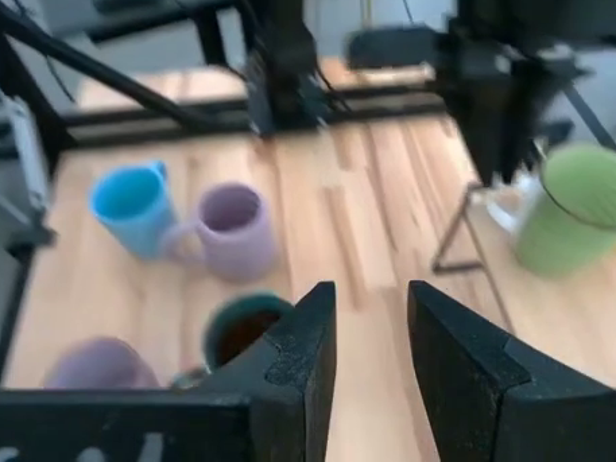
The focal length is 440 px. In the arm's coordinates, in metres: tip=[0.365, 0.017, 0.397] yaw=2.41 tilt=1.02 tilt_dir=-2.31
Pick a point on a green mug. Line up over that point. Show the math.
Green mug: pixel (588, 205)
Spot straight below the gripper: below the image
Gap right in the image: about 0.212 m
Gap up in the image: about 0.190 m
Image right, in the arm's axes = (cos(yaw), sin(yaw)) = (cos(2.41), sin(2.41)) = (-0.744, 0.668)
Image up, in the arm's axes = (-sin(yaw), cos(yaw)) = (-0.668, -0.744)
Move = gap right * image right + gap up * image up = 0.212 * (-0.744, 0.668) + 0.190 * (-0.668, -0.744) = (-0.285, 0.000) m
New position = tip + move = (0.365, 0.017) + (-0.285, 0.000) = (0.080, 0.017) m
Length of the move = sqrt((-0.285)^2 + 0.000^2) = 0.285 m
Lined up already (within 0.02 m)? 0.285 >= 0.02, so no
